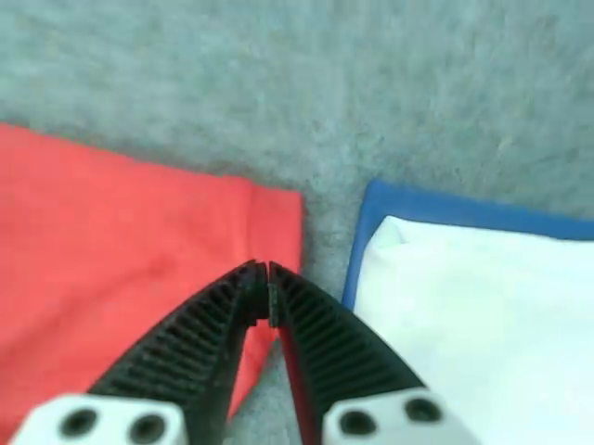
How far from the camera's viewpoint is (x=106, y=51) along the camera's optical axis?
5.89 inches

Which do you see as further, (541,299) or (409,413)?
(541,299)

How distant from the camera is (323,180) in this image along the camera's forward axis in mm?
165

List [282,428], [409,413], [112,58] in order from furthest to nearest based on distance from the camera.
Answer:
[282,428], [112,58], [409,413]

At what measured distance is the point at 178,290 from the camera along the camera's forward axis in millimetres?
167

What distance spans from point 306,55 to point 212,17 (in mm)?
35

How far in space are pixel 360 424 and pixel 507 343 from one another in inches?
4.04

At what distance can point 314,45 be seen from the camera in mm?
151

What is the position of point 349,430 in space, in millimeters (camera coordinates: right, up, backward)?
(10, -38, -74)

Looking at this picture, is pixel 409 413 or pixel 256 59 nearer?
pixel 409 413

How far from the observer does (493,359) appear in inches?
6.11

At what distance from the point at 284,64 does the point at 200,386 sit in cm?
11.3

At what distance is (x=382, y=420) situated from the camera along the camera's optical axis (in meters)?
0.074

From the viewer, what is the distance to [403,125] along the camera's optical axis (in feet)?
0.523

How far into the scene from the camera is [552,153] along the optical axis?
16.4 cm

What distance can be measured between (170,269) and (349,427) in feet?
0.356

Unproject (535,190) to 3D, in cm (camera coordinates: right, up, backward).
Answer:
(9.7, 1.1, -16.8)

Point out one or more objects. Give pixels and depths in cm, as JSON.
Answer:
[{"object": "blue shirt", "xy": [418, 207], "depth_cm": 15.7}, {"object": "white shirt", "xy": [484, 315], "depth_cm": 15.2}]
